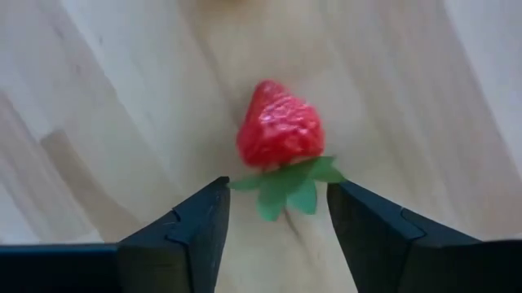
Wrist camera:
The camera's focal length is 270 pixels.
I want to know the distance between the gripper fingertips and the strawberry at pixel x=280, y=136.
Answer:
1.0 in
